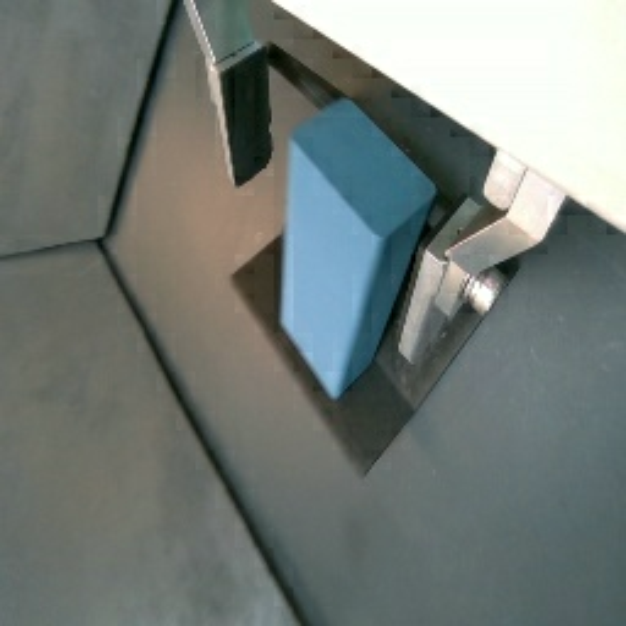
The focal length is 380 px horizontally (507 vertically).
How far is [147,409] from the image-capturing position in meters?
0.323

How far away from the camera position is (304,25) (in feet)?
0.785

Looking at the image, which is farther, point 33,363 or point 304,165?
point 33,363

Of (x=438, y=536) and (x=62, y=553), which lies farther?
(x=62, y=553)

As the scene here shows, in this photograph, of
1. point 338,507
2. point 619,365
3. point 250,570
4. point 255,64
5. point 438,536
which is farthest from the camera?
point 250,570

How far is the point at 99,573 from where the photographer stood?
28.0cm

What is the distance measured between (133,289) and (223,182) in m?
0.141

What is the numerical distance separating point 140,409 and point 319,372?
19.0 centimetres

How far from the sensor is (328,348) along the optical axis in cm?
18.8

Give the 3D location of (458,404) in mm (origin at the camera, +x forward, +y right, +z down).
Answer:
(204, 82, 37)

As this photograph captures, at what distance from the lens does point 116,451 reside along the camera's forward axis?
311 millimetres

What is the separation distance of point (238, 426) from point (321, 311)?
0.151 metres

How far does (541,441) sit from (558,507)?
24mm

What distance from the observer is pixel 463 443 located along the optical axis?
0.205m

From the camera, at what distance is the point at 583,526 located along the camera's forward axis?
6.97 inches

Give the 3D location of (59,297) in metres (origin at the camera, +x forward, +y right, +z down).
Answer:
(0.365, -0.237, -0.011)

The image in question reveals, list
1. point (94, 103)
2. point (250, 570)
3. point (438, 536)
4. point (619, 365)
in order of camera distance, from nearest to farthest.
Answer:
point (619, 365) < point (438, 536) < point (250, 570) < point (94, 103)

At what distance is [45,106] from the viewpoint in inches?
12.75

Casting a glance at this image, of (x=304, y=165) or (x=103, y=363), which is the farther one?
(x=103, y=363)

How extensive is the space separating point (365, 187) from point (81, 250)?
0.351 metres

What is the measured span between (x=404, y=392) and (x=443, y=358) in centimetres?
2.7

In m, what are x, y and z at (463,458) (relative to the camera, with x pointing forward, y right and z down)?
(0.205, 0.085, 0.059)

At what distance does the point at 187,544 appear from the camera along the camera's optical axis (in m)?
0.285
